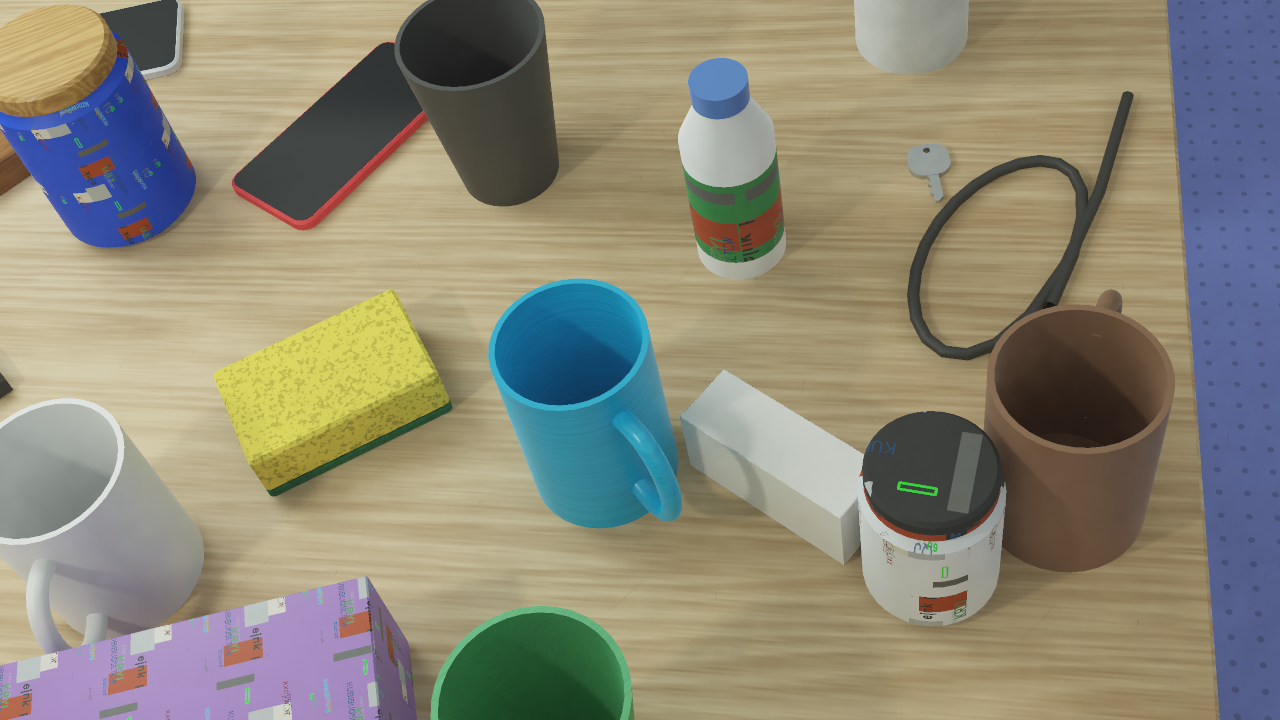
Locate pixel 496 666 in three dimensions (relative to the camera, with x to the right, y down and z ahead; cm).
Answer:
(-6.1, 13.0, 65.3)

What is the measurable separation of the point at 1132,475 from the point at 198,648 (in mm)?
418

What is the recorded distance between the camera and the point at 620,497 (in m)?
0.76

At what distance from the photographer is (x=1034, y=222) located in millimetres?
850

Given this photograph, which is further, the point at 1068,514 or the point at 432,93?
the point at 432,93

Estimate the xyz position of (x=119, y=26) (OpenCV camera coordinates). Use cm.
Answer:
(-35.5, -22.8, 105.2)

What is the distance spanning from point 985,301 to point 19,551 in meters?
0.50

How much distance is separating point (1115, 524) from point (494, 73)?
0.44 meters

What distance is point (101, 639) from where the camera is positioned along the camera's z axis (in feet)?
2.47

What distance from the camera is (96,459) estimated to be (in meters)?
0.79

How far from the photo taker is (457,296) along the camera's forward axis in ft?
2.89

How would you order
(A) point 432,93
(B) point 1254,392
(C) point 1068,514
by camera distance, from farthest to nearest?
(B) point 1254,392, (A) point 432,93, (C) point 1068,514

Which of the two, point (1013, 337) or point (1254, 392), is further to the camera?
point (1254, 392)

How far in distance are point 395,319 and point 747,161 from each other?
208 mm

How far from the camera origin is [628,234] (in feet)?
2.91

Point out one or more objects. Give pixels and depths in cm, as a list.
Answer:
- mug (104, 548): 72.4 cm

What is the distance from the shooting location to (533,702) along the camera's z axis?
683 mm

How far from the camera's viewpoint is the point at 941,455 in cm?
66.3
